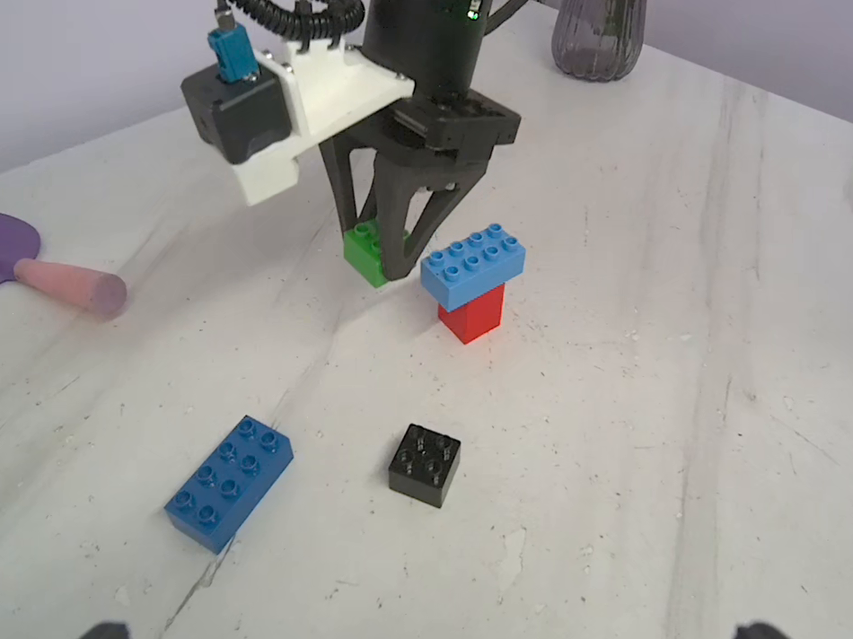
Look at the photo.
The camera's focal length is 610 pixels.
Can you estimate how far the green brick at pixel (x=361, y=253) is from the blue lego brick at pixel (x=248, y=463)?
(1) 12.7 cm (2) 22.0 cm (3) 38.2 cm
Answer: (1) 12.7 cm
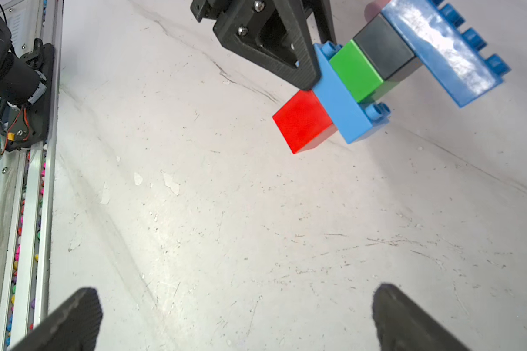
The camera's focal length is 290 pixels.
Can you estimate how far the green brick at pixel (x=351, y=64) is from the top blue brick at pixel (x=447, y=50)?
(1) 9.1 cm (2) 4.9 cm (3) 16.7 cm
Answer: (2) 4.9 cm
